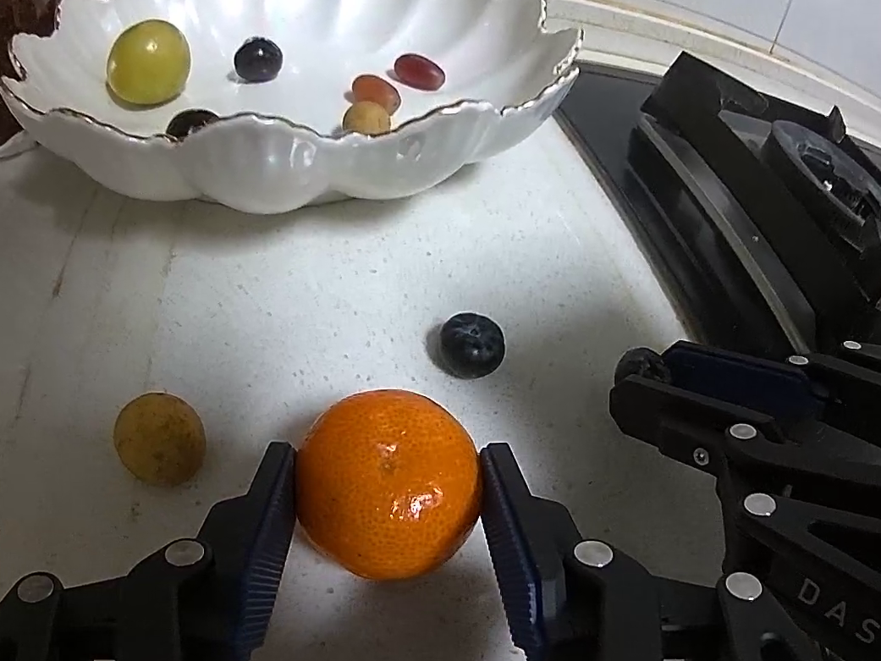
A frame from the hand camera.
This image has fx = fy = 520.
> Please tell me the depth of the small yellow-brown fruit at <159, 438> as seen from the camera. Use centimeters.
12.6 centimeters.
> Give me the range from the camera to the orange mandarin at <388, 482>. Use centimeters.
10.4 centimeters.
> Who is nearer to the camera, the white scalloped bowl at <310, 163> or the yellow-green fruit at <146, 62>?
The white scalloped bowl.
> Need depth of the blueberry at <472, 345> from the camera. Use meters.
0.165 meters.
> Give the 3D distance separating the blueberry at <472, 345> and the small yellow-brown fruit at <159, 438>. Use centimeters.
9.9 centimeters.
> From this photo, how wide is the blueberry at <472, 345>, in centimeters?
2.4 centimeters.
